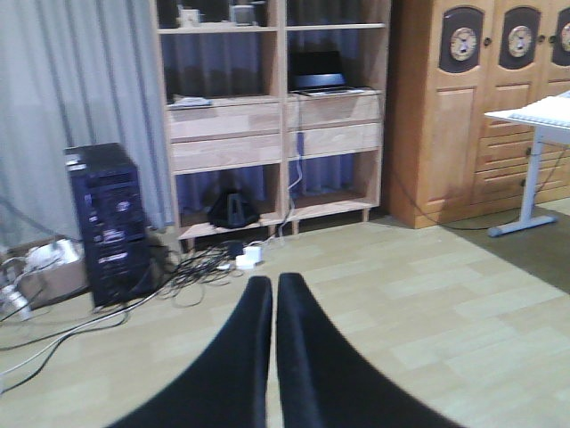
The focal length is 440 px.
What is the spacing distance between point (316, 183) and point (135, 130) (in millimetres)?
1144

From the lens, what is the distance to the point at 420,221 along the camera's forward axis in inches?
99.01

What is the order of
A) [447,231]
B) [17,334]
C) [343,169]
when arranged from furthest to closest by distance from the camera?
[343,169], [447,231], [17,334]

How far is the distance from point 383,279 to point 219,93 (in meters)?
1.311

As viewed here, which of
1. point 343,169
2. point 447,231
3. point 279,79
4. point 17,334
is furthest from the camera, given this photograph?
point 343,169

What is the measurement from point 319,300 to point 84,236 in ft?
3.231

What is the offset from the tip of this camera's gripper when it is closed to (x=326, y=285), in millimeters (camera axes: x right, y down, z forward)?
(227, 371, 1839)

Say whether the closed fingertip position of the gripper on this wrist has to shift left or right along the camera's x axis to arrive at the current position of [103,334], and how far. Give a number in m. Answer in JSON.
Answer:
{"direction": "left", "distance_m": 0.650}

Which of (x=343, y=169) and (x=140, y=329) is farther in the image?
(x=343, y=169)

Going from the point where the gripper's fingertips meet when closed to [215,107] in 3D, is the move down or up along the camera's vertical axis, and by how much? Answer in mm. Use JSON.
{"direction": "up", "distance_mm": 449}

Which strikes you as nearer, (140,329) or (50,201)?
(140,329)

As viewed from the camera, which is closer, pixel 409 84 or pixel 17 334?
pixel 17 334

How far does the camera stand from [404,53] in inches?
92.39

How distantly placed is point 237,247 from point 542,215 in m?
1.838

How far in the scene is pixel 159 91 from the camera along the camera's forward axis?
206.5 centimetres

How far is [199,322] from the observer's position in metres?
1.736

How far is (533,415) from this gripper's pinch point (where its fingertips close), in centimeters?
147.1

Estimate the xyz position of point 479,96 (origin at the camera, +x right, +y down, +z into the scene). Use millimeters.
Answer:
(1095, -529, 2385)

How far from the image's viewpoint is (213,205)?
2610 mm

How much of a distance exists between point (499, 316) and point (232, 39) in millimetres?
1821

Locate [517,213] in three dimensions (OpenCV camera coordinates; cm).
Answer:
(145.4, 10.8, 268.0)

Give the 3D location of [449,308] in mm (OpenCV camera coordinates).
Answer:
(693, 448, 1773)

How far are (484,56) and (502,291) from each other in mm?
1214

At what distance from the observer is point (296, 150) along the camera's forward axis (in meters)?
2.296

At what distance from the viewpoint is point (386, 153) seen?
264.8 centimetres

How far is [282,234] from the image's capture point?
8.255 ft

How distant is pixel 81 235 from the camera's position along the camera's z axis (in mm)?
1747
